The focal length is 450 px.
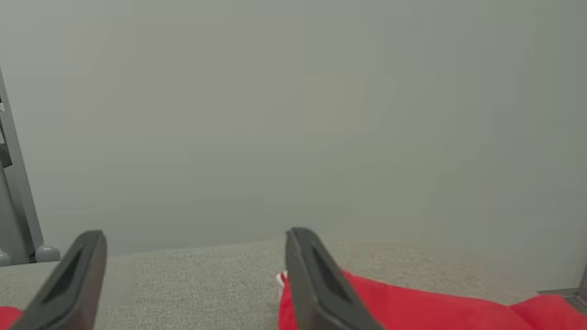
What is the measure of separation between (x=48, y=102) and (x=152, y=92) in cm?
15.1

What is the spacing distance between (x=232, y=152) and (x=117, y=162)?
17.4 centimetres

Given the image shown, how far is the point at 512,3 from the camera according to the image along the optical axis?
69.9cm

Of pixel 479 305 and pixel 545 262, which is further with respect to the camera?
pixel 545 262

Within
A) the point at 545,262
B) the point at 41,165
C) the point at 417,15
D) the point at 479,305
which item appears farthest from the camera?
the point at 545,262

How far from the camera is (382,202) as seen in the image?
759mm

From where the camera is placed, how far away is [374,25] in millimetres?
665

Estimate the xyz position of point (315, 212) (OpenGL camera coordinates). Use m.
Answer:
(0.033, -0.077, -0.738)

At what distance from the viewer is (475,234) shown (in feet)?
2.68

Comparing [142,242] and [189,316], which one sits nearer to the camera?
[189,316]

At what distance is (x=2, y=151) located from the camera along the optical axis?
593 millimetres

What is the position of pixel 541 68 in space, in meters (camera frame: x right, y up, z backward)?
(0.348, 0.136, -0.740)

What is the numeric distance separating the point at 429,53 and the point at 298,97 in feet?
0.62

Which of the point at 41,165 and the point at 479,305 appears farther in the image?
the point at 41,165

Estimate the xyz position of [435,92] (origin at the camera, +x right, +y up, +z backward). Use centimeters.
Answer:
(19.8, 10.3, -71.6)

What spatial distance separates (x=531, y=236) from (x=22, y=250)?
2.799ft

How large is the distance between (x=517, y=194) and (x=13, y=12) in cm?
80.6

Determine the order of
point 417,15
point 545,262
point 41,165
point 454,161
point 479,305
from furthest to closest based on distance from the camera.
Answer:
point 545,262
point 454,161
point 417,15
point 41,165
point 479,305

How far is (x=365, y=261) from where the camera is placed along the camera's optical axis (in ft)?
1.36

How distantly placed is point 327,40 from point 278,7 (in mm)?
83

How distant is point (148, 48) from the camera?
0.60m

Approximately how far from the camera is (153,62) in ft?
1.99

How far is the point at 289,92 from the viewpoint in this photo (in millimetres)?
667
